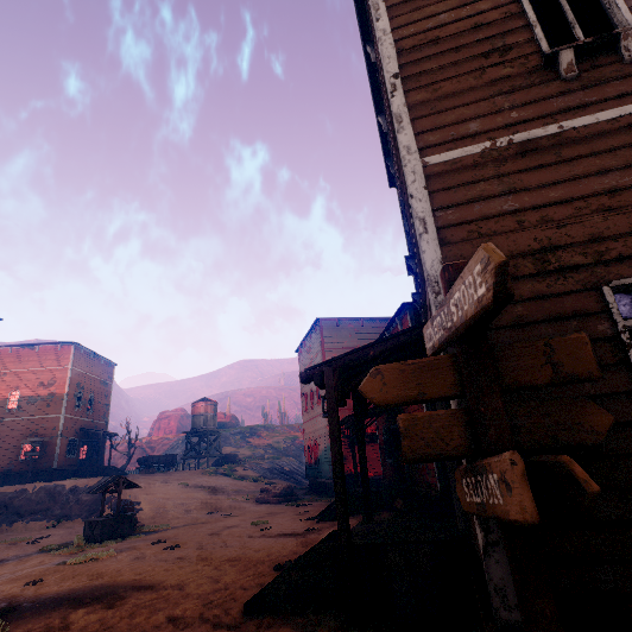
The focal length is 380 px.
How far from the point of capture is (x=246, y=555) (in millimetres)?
10328

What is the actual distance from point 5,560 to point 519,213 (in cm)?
1865

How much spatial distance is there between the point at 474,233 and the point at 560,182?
90 cm

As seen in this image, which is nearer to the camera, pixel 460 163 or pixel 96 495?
pixel 460 163

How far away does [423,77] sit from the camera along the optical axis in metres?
4.30

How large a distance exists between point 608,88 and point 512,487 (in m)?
4.12

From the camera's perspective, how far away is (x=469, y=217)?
142 inches

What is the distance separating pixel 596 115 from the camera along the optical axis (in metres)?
3.53

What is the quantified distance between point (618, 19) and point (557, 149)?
1.71 metres

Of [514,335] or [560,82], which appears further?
[560,82]

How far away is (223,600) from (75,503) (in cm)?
2193

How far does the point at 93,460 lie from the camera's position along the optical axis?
118 feet

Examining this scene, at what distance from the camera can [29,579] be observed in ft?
32.7

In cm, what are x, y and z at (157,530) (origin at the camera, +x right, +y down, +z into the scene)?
(-684, 929, 1685)

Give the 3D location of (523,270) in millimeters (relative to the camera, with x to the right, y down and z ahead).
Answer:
(1838, -405, 3299)

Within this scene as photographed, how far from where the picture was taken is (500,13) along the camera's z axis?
4.26 metres

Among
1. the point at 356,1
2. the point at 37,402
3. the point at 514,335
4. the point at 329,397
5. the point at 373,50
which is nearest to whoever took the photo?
the point at 514,335

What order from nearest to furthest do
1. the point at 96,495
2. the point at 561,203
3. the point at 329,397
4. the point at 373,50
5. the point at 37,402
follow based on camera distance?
the point at 561,203 < the point at 329,397 < the point at 373,50 < the point at 96,495 < the point at 37,402

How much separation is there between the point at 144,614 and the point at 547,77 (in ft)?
32.0

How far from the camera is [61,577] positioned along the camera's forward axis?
32.5 feet

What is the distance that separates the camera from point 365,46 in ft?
28.7

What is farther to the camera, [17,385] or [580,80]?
[17,385]

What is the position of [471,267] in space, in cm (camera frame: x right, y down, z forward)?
(73, -23, 176)
